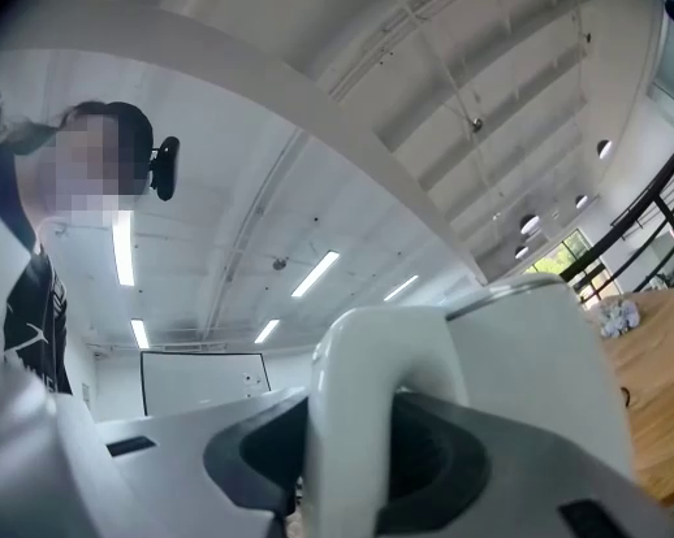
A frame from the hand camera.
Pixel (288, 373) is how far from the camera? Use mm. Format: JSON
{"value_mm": 5449}
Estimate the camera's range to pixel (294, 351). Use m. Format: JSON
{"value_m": 6.050}
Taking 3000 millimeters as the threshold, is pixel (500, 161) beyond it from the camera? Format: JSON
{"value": true}
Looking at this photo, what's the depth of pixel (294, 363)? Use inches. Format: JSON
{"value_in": 228.2}
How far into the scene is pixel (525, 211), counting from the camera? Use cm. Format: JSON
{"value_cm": 523.2}
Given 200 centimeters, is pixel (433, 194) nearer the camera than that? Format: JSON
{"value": false}
